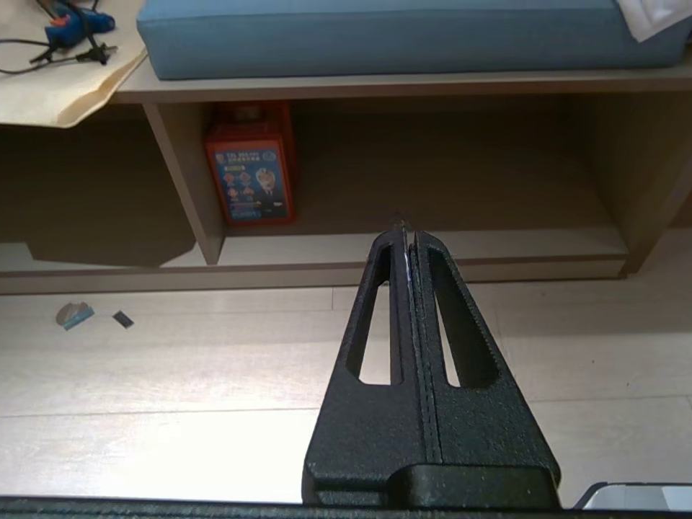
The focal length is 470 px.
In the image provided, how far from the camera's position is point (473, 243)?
0.892 m

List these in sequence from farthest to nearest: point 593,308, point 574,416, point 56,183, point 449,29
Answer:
point 56,183 > point 593,308 > point 574,416 > point 449,29

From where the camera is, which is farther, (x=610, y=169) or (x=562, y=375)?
(x=610, y=169)

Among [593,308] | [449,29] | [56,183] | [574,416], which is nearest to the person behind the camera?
[449,29]

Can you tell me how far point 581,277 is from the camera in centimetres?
90.5

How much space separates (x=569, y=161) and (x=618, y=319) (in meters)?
0.381

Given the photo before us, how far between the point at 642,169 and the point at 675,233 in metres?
0.267

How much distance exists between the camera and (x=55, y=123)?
0.594 metres

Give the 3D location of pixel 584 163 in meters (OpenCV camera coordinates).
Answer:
(0.533, -0.216, 1.023)

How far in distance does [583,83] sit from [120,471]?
0.868 m

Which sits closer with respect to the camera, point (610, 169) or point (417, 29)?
point (417, 29)

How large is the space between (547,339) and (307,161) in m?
0.630

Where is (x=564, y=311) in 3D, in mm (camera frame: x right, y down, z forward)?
(415, 97, 869)

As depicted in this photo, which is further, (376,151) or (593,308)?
(376,151)

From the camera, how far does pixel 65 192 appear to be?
3.387 feet

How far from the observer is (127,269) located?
89.2 cm

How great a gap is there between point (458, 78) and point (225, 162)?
432mm

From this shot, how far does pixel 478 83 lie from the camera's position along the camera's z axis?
2.018ft

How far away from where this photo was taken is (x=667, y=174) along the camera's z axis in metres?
0.747

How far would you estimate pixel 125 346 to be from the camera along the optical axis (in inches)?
34.05

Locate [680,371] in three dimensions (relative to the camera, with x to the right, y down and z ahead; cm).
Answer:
(57.8, 19.4, 77.7)

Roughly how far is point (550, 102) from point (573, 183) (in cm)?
27.6

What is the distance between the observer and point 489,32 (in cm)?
59.0
